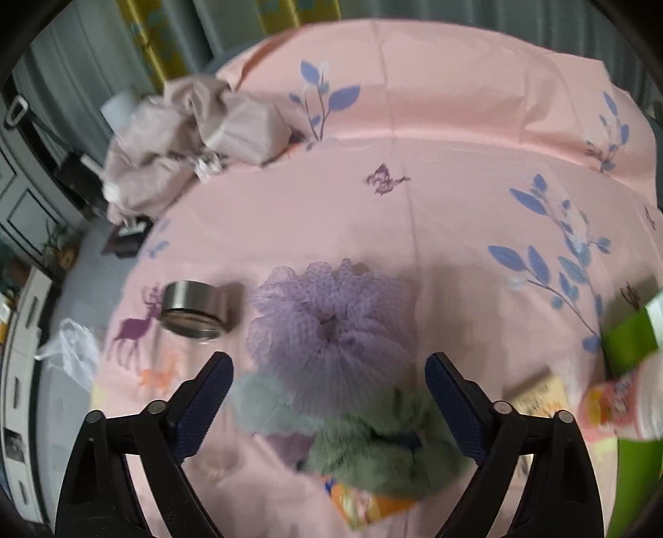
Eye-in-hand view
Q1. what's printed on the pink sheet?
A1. it has blue leafy sprigs, butterflies and deer printed on it.

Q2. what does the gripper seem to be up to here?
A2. picking up soft items off the bed

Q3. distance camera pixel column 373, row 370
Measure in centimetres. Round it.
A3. 13

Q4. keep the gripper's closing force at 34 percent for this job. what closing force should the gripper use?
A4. 34 percent

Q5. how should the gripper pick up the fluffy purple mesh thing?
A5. close gently around its ruffles, since it's soft and the mesh could snag.

